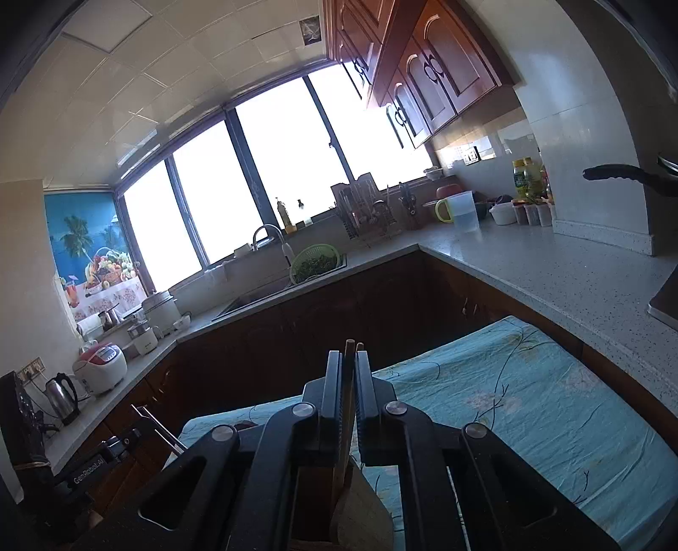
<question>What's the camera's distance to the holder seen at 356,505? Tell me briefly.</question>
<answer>Maybe 13 centimetres.</answer>
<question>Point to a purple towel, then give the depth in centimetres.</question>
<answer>I can't spot any purple towel.</answer>
